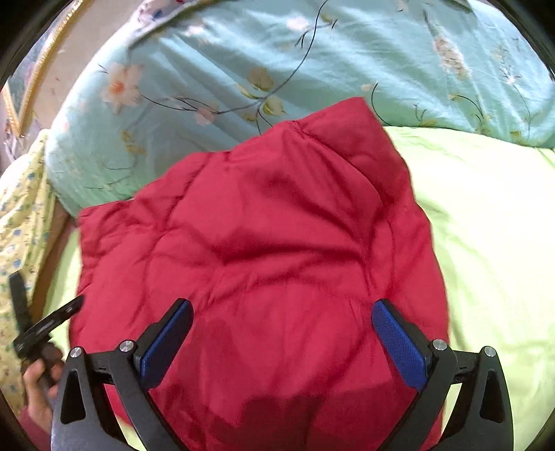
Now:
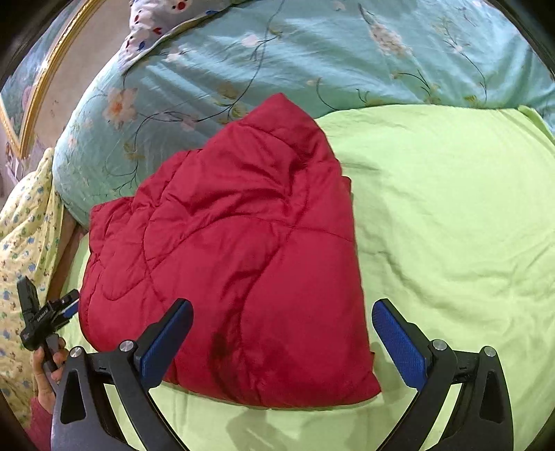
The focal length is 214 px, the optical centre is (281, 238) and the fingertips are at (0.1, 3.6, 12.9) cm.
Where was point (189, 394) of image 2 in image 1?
out of view
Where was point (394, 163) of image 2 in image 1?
[457, 206]
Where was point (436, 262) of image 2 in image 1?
[494, 334]
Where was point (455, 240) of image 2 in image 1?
[513, 311]
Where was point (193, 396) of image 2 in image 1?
out of view
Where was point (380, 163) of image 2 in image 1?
[442, 204]
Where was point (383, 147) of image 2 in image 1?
[444, 183]
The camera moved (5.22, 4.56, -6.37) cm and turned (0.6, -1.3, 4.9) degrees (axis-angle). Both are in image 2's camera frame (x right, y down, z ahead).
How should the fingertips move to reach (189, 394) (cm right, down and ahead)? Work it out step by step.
In image 1: out of view, so can't triangulate
Depth by eye ≈ 15.2 cm
Right of the camera ≈ -8.9 cm
Down from the camera ≈ 15.2 cm
From the fingertips = (right, down, depth) − fingertips = (-8.9, 15.2, 15.2) − (0.1, 3.6, 12.9) = (-9.0, 11.6, 2.3) cm
Between the fingers? no
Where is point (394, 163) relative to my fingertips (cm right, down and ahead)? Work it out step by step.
In image 1: (457, 206)
Lens distortion: too large to triangulate
Depth by eye ≈ 23.1 cm
Right of the camera ≈ 14.3 cm
Down from the camera ≈ -9.4 cm
From the fingertips = (right, down, depth) − fingertips = (14.3, -9.4, 23.1) − (0.1, 3.6, 12.9) = (14.2, -13.0, 10.2) cm
Between the fingers? no
